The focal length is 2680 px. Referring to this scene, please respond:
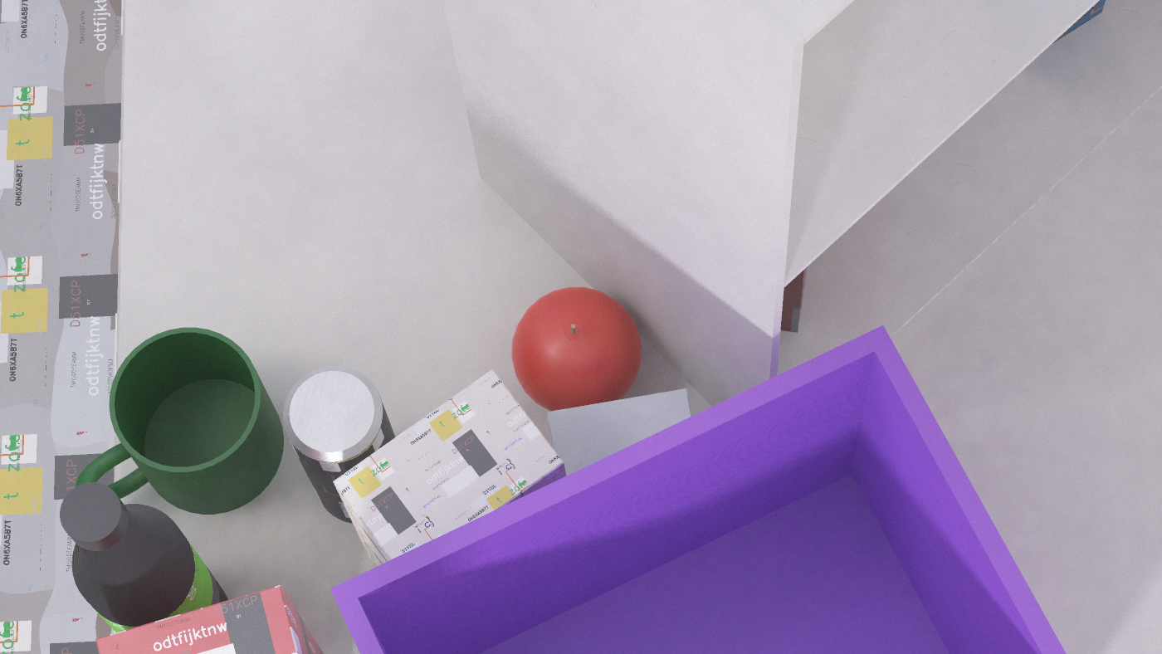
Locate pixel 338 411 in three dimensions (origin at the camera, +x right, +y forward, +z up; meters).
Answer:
(-0.128, 1.409, -0.044)

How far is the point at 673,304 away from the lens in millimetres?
1442

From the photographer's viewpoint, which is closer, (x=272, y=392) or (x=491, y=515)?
(x=491, y=515)

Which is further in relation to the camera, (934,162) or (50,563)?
(50,563)

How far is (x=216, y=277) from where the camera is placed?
5.186 ft

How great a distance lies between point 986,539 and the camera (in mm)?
1283

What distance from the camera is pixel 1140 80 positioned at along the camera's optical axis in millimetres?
1591

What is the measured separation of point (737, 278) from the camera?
1305 mm

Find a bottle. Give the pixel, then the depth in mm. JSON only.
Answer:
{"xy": [133, 559], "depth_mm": 1339}

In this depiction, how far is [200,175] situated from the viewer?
1.603m

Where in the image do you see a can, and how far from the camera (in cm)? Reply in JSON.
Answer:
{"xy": [334, 427], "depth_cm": 140.6}

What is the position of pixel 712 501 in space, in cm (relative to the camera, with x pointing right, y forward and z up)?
(7.0, 143.3, -9.4)

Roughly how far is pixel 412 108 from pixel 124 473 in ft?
0.913

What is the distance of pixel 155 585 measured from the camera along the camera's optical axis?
1363 mm

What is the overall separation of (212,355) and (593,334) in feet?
0.712

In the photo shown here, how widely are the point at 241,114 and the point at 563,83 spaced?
36.9cm

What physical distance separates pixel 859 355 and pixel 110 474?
1.050 metres

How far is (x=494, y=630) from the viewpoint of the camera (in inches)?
57.68

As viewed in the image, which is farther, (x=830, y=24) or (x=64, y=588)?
(x=64, y=588)
